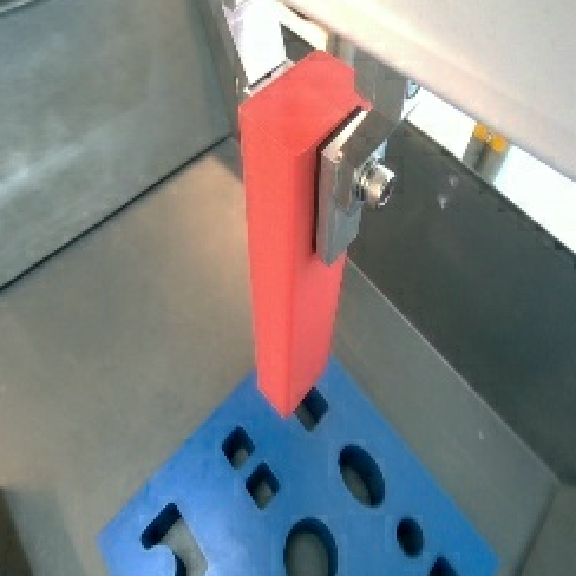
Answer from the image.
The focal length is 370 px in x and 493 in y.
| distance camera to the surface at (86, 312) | 0.43 m |
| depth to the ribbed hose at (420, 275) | Not found |
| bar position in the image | (291, 270) |
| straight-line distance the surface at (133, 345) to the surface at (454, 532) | 0.35 m |
